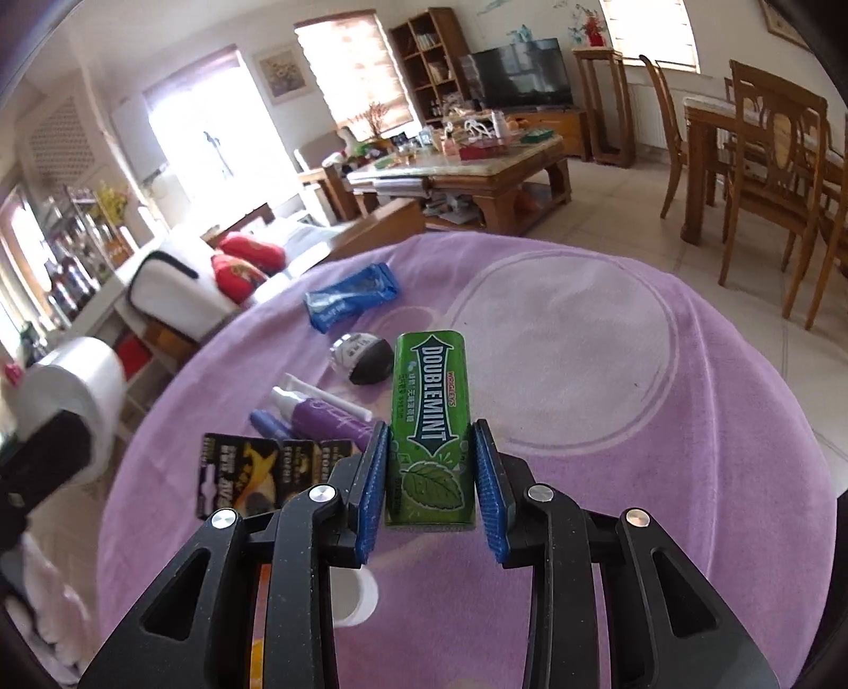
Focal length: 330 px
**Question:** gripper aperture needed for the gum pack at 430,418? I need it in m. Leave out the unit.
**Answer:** 0.027

